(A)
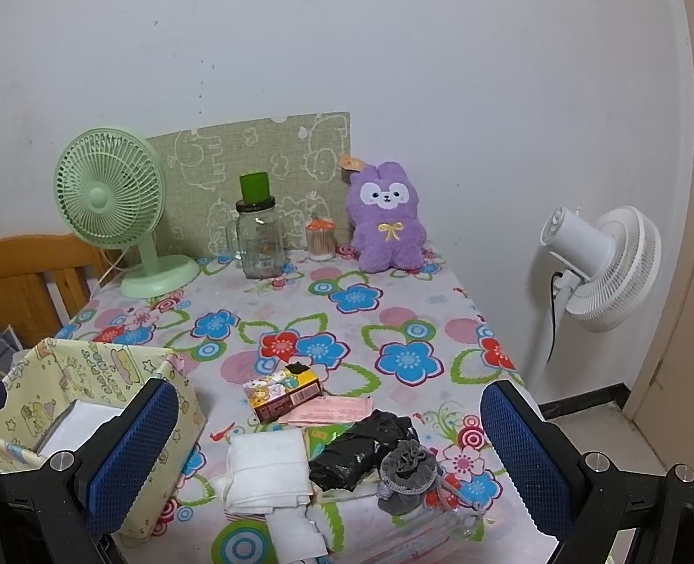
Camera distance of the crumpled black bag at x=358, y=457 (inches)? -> 9.7 inches.
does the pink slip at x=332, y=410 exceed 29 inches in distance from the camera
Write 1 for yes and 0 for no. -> 0
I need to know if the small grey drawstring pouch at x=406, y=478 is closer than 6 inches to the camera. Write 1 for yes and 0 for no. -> 0
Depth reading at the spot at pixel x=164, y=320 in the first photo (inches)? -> 21.2 inches.
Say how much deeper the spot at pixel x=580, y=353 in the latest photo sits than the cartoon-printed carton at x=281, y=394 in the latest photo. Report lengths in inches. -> 25.7 inches.
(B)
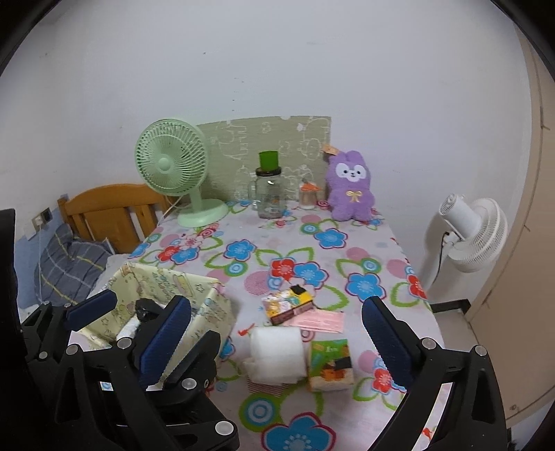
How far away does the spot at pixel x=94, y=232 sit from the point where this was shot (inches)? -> 34.3 inches.
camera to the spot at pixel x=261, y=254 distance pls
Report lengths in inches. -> 18.6 inches.
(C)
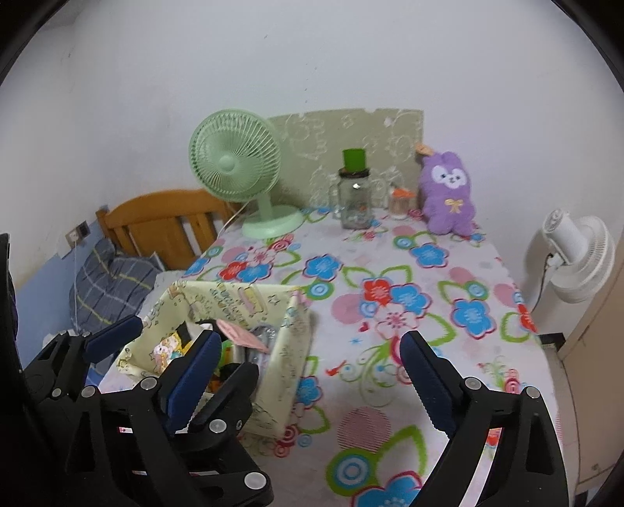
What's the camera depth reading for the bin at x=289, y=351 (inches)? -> 8.9 inches.
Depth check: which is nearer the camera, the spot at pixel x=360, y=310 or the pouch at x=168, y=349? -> The pouch at x=168, y=349.
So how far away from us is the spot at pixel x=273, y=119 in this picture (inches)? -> 22.4 inches.
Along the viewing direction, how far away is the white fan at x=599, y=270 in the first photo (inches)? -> 24.8 inches.
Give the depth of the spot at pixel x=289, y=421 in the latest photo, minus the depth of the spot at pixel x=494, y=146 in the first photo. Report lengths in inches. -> -18.8 inches.
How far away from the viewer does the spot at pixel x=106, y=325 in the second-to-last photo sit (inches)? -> 9.5 inches.
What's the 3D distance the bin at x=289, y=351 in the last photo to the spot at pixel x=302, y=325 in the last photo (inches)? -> 2.1 inches.
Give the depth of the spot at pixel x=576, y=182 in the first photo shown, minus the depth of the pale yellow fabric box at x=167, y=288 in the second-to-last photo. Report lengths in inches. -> 17.6 inches.
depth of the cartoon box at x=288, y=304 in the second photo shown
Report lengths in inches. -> 12.3 inches.
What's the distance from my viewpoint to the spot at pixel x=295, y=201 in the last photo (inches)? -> 27.9 inches.
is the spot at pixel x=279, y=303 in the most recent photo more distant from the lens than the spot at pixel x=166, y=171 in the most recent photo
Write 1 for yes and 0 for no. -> 0
